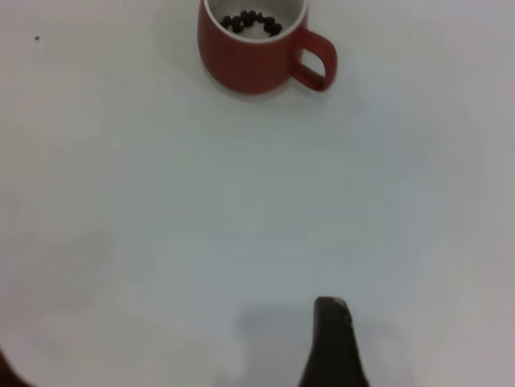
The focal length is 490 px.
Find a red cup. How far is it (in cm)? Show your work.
Location: (251, 62)
Edge pixels: (199, 47), (334, 47)
Size in pixels = 334 - 199 = 135 px
True size ≈ 11.4 cm
Depth = focal length * true size / size in pixels = 490 * 11.4 / 135 = 41.4 cm
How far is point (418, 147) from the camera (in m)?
0.454
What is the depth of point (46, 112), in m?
0.432
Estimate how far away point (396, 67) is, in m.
0.472
